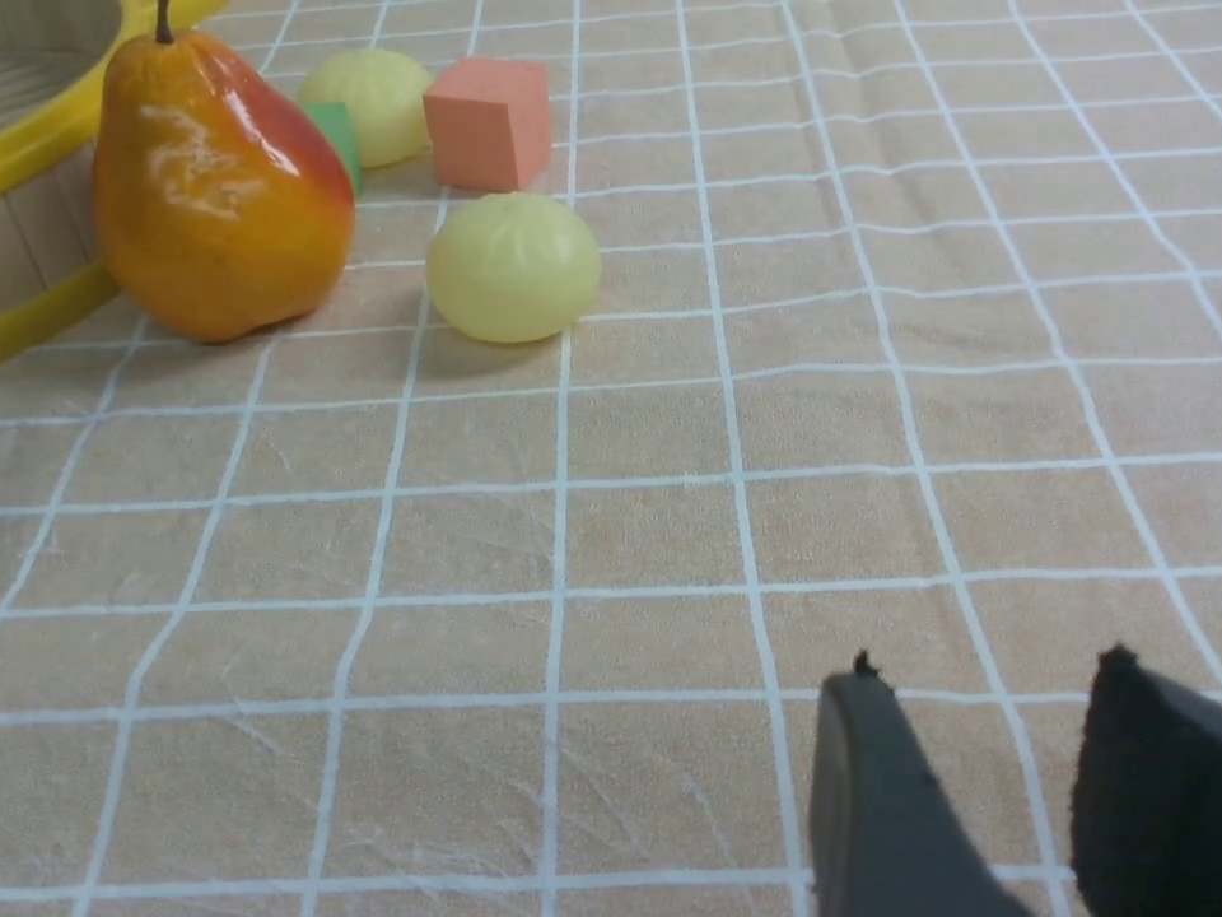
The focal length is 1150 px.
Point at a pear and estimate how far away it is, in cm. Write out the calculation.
Position in the image: (223, 204)
Endpoints: (103, 106), (327, 298)
Apparent span = sqrt((327 - 103)**2 + (298 - 106)**2) = 295 px
Physical span ~ 8.9 cm
Depth = focal length * physical span / apparent span = 1150 * 8.9 / 295 = 34.7 cm
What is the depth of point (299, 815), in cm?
26.0
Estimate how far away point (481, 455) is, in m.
0.343
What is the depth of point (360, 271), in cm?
42.3
